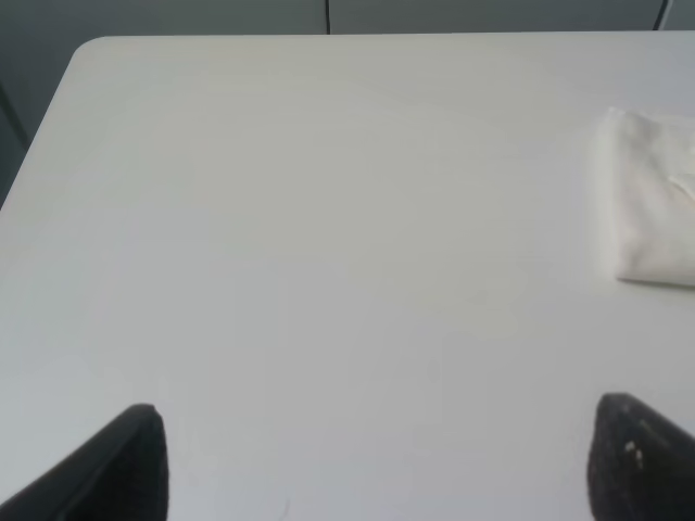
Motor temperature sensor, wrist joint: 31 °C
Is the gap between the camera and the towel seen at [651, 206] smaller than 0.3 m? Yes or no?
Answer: no
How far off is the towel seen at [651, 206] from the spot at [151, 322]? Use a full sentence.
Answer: The real-world distance between the spot at [151, 322] and the towel seen at [651, 206] is approximately 0.362 m.
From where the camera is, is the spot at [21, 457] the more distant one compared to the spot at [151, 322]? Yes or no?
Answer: no
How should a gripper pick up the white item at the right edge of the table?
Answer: Pinch it gently near an edge and lift slowly, since it looks like soft folded cloth.
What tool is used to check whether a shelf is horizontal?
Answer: A spirit level.
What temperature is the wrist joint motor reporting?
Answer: 31 °C
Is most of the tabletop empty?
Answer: Yes, mostly empty.
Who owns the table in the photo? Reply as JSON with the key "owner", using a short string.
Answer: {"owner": "can't tell from the photo"}
